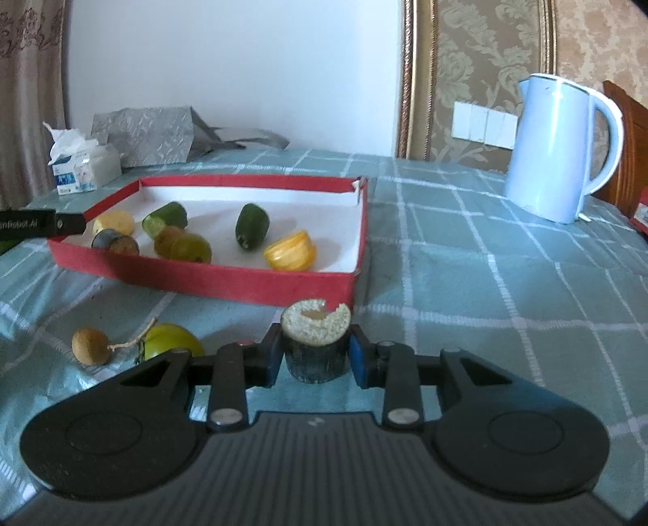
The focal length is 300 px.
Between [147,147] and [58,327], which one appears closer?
[58,327]

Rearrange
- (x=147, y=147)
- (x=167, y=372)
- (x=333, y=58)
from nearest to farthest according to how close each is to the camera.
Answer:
(x=167, y=372) → (x=147, y=147) → (x=333, y=58)

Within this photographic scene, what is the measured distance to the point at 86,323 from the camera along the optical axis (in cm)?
18.1

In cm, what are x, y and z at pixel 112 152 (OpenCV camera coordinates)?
(-40.8, -21.1, 48.4)

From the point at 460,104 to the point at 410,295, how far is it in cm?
58.9

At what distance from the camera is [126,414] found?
0.161 ft

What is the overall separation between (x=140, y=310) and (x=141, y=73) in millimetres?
942

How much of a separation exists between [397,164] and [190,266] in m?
0.475

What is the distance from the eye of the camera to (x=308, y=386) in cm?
15.4

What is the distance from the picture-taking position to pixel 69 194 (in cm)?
45.5

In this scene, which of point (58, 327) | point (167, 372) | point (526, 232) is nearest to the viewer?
point (167, 372)

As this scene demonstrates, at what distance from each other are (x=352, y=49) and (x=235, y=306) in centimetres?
72.5

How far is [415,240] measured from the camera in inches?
11.70

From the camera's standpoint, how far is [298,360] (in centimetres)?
12.6

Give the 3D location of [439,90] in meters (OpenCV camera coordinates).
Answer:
(0.288, -0.382, 0.577)

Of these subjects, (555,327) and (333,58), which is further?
(333,58)

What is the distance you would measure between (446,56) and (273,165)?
477mm

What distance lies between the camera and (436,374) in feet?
0.272

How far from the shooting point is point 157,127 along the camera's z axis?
1.699 ft

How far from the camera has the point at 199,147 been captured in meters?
0.570

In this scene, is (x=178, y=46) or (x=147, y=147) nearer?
(x=147, y=147)

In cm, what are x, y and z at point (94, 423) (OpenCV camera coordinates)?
(-4.6, 3.5, 4.4)

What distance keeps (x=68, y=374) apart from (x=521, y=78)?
0.912m
